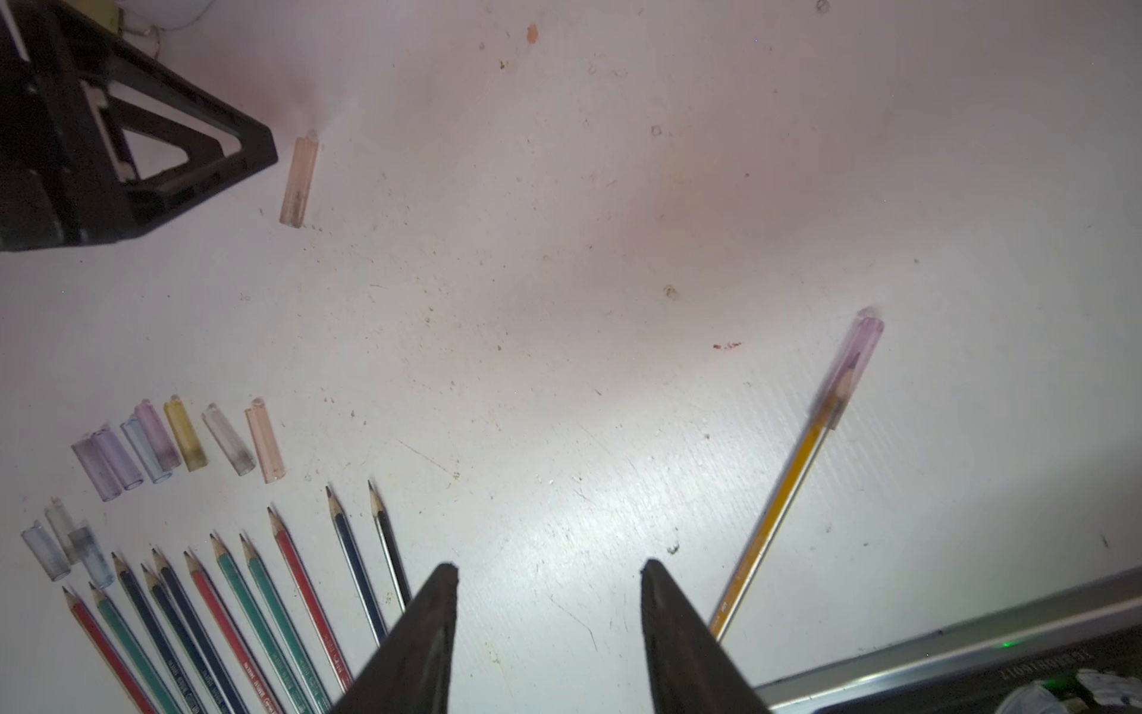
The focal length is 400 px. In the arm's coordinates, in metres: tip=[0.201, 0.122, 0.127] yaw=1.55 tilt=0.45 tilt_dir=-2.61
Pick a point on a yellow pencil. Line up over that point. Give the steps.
Yellow pencil: at (786, 495)
Going straight down, the gripper lands at: (611, 438)
Offset right in the image ≈ 0.086 m
Offset up in the image ≈ -0.020 m
Image right, in the arm's axes = (cos(yaw), sin(yaw)) = (cos(1.55), sin(1.55)) = (0.021, 1.000)
Image up, in the arm's axes = (-sin(yaw), cos(yaw)) = (-1.000, 0.021)
Move = offset right × image right + offset up × image up = 0.086 × (0.021, 1.000) + (-0.020) × (-1.000, 0.021) = (0.022, 0.086) m
New position = tip + move = (0.201, 0.122) + (0.022, 0.086) = (0.223, 0.208) m
Distance to move = √(0.022² + 0.086²) = 0.089 m
Lined up before moving (within 0.02 m)? 0.089 ≥ 0.02, so no
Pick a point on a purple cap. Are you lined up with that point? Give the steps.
Purple cap: at (856, 359)
Going straight down, the gripper lands at: (611, 438)
Offset right in the image ≈ 0.113 m
Offset up in the image ≈ 0.043 m
Image right, in the arm's axes = (cos(yaw), sin(yaw)) = (cos(1.55), sin(1.55)) = (0.021, 1.000)
Image up, in the arm's axes = (-sin(yaw), cos(yaw)) = (-1.000, 0.021)
Move = offset right × image right + offset up × image up = 0.113 × (0.021, 1.000) + 0.043 × (-1.000, 0.021) = (-0.041, 0.114) m
New position = tip + move = (0.201, 0.122) + (-0.041, 0.114) = (0.160, 0.236) m
Distance to move = √((-0.041)² + 0.114²) = 0.121 m
Lined up (within 0.02 m)? 0.121 ≥ 0.02, so no
